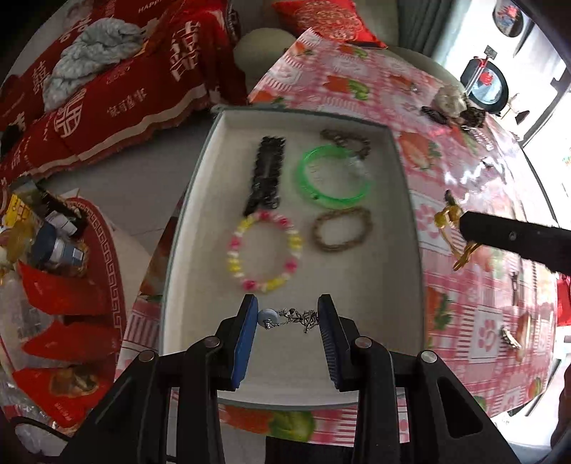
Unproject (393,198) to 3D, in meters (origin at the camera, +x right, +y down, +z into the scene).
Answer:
(0.115, -0.050, 0.218)

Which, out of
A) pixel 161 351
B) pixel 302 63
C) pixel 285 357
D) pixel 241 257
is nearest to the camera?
pixel 161 351

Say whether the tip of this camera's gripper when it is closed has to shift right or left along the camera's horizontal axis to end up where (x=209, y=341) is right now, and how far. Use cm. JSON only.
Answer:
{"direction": "left", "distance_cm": 3.1}

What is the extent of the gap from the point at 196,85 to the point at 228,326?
3.180 feet

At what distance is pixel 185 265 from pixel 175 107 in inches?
36.66

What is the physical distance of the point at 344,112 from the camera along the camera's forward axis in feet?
0.922

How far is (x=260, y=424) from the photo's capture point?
0.144m

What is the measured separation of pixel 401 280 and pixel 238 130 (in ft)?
0.827

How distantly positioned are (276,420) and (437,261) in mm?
232

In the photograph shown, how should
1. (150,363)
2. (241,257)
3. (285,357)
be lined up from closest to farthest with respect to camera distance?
(150,363) < (285,357) < (241,257)

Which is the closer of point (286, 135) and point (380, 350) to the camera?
point (380, 350)

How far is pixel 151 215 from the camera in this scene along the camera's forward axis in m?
0.795

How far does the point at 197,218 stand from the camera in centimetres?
20.0

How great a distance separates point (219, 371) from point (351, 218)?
0.602 ft

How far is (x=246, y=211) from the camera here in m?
0.199

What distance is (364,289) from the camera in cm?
18.9

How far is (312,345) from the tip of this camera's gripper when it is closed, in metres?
0.068

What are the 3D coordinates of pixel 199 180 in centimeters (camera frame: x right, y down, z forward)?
(-8.6, -6.1, 19.6)

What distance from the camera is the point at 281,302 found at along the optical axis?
0.182 metres

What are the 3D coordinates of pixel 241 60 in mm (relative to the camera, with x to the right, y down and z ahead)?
(-148, -589, 512)

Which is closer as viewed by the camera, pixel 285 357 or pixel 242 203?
pixel 285 357

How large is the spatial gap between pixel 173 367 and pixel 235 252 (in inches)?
4.95

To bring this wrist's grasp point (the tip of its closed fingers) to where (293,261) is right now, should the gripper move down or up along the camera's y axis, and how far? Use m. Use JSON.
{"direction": "up", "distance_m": 0.020}

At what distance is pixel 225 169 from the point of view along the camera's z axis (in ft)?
0.743

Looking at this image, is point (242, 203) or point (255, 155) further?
point (255, 155)

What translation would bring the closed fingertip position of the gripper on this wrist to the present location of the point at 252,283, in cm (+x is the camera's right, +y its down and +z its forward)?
(-2.9, -0.2, 4.9)

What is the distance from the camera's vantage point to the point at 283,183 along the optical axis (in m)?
0.221
